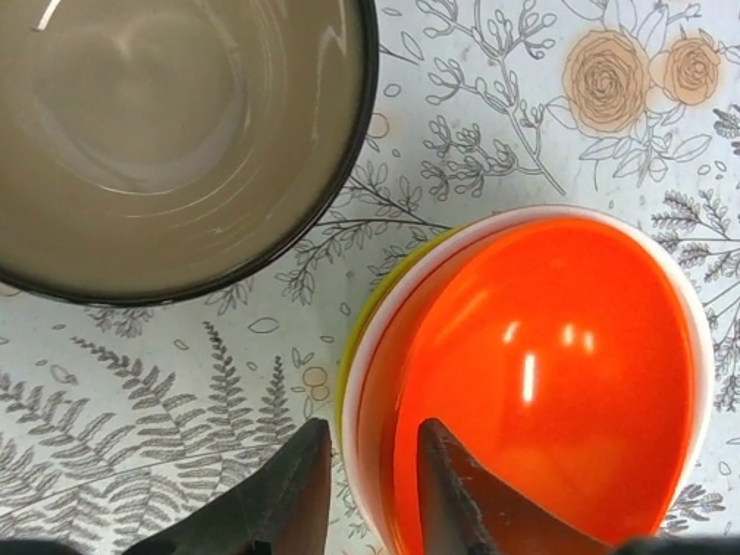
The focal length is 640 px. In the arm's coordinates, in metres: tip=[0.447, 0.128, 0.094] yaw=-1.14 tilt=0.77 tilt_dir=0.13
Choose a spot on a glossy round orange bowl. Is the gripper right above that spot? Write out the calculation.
Glossy round orange bowl: at (555, 378)
Where the gripper would land: (354, 415)
Error right in the picture ≈ 0.066 m
Error up in the picture ≈ 0.005 m
Picture right, in the arm's axes = (cos(yaw), sin(yaw)) = (cos(-1.14), sin(-1.14)) = (0.418, -0.909)
Picture up, in the arm's axes = (-sin(yaw), cos(yaw)) = (0.909, 0.418)
Move = error right × picture right + error up × picture up = 0.066 × (0.418, -0.909) + 0.005 × (0.909, 0.418) = (0.032, -0.058) m
New position = tip + move = (0.447, 0.128) + (0.032, -0.058) = (0.479, 0.070) m
Distance to move = √(0.032² + (-0.058)²) = 0.066 m
Lined up (within 0.02 m)? 0.066 ≥ 0.02, so no
